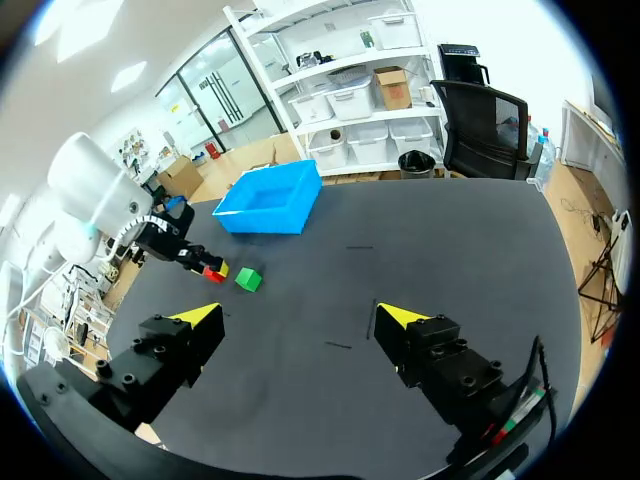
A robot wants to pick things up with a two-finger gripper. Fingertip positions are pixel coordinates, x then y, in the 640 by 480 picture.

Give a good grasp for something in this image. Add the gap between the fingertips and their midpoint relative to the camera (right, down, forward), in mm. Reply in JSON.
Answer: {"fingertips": [[243, 293], [257, 271]], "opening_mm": 49, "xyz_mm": [-105, 89, 370]}

